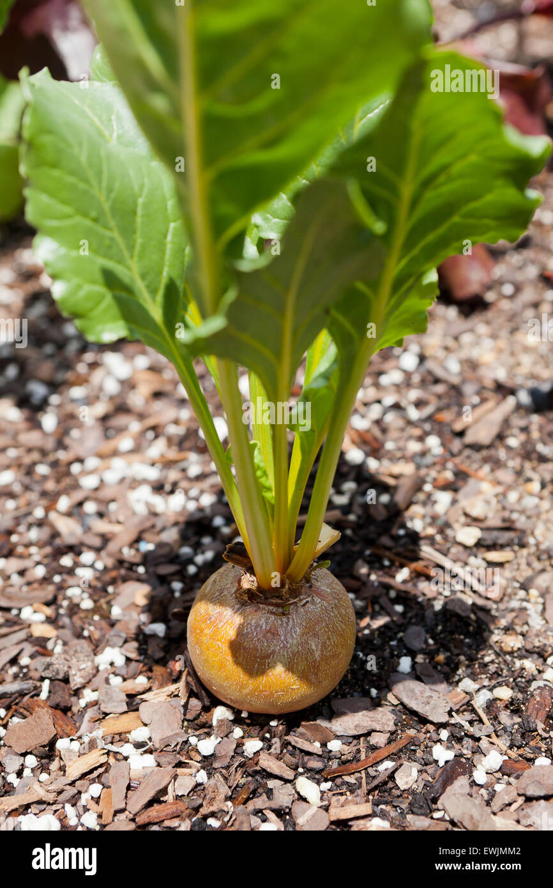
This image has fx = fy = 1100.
Judging by eye, the green stem at pixel 354,384 is 0.37m from the camera.
The distance between the lens and point 317,264 is 0.33m.
Point 105,206 lies at roughly 0.37m from the camera.
Taking depth into account, the wood chip at pixel 370,758 and the golden beet root at pixel 270,642 are 0.06m apart.
